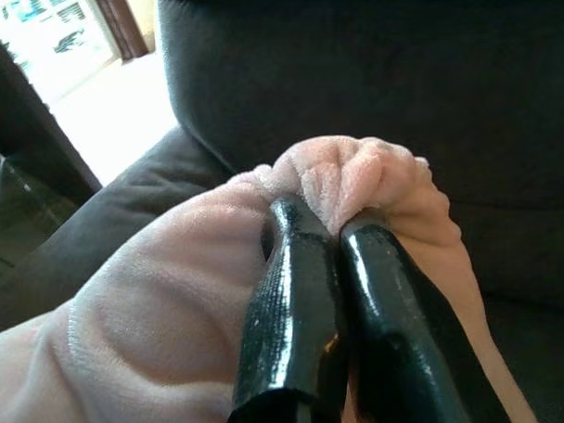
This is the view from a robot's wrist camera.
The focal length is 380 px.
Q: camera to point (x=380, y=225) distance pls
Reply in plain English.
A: Measured from the camera, point (x=380, y=225) is 78 mm away.
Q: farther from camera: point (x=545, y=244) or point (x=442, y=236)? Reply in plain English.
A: Checking point (x=545, y=244) against point (x=442, y=236), the farther from the camera turns out to be point (x=545, y=244).
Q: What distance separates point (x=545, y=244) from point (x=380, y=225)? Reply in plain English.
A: Point (x=380, y=225) lies at a distance from point (x=545, y=244) of about 396 mm.
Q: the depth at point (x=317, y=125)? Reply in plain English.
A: In camera coordinates, point (x=317, y=125) has a depth of 414 mm.
